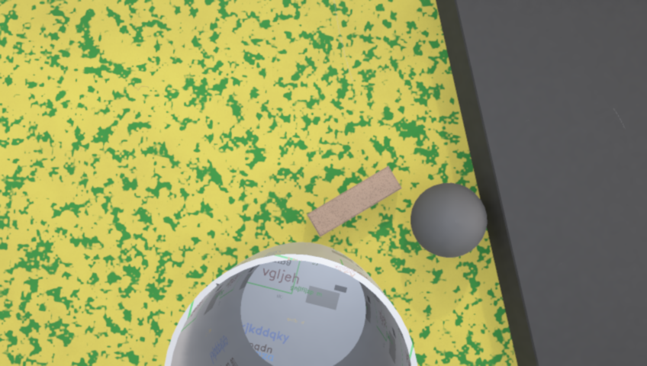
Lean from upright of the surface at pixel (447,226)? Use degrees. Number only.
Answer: 74
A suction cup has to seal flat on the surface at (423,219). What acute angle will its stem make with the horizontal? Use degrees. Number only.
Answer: 39
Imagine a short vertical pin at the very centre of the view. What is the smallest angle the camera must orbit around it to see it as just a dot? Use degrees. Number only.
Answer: 2
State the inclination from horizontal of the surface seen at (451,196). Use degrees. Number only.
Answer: 40
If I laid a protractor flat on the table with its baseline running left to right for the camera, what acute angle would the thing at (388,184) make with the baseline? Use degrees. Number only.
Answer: 31
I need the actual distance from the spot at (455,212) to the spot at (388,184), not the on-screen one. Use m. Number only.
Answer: 0.044
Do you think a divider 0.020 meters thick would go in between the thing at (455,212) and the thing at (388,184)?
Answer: No
